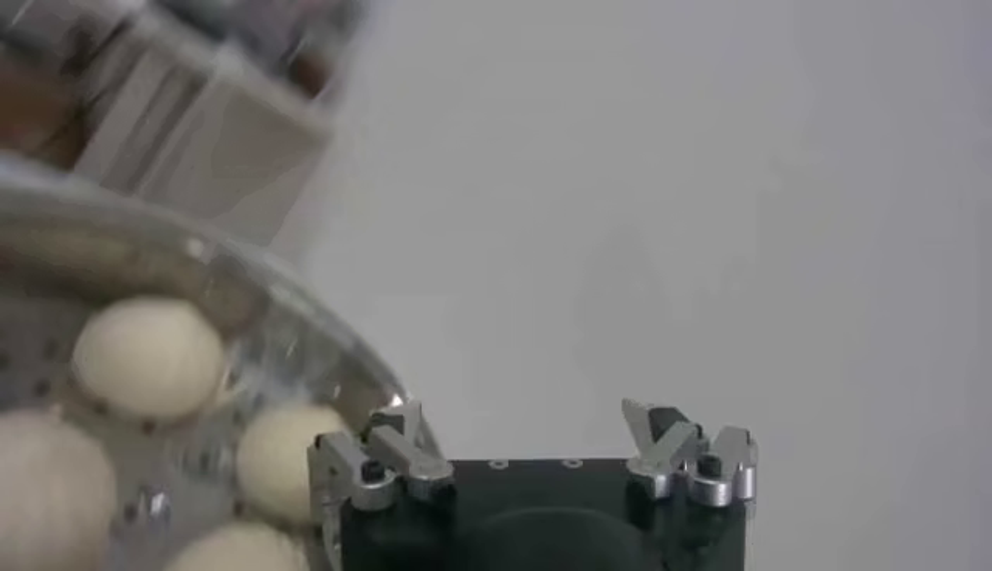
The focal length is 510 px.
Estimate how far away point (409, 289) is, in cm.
73.0
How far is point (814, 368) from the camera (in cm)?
42.7
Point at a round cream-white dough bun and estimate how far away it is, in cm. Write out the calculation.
Location: (149, 359)
Endpoints: (149, 298), (149, 418)
Size in the image = 418 - 298 = 120 px
True size: about 7.2 cm
Distance from the camera = focal length * true size / size in the image = 510 * 7.2 / 120 = 30.6 cm
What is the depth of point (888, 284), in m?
0.416
